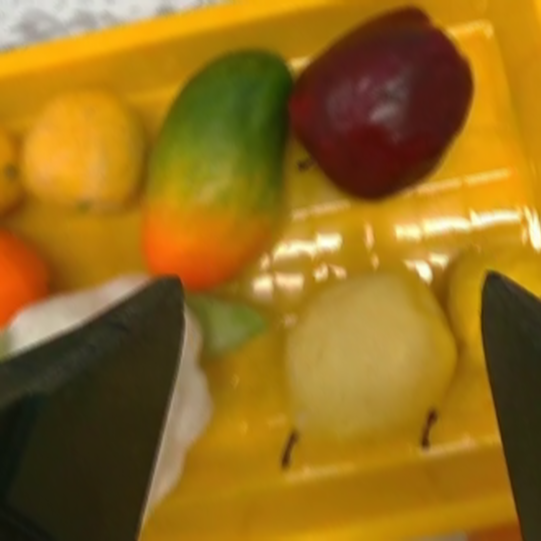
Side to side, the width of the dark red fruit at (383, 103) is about 7.8 cm.
